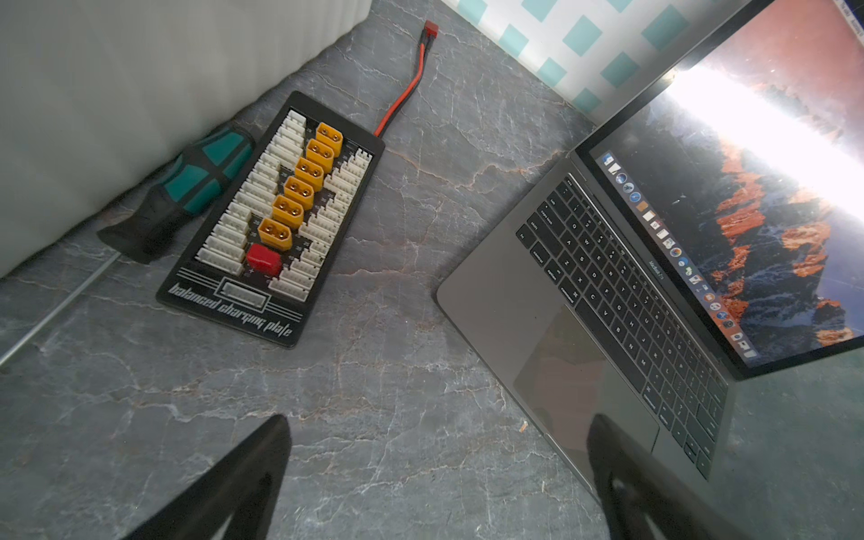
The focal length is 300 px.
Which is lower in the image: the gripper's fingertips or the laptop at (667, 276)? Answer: the gripper's fingertips
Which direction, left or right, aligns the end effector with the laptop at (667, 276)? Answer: right
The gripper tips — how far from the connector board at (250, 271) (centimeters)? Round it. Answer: 13
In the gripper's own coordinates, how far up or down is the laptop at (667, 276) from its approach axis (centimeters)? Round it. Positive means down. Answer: 7
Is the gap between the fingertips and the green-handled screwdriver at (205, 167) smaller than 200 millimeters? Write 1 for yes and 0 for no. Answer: 1
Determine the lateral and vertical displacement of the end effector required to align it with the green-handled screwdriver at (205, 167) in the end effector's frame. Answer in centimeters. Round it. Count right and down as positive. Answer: [-12, -6]
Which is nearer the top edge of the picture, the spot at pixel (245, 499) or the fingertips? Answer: the fingertips
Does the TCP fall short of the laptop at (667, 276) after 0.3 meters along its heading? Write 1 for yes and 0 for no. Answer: 0
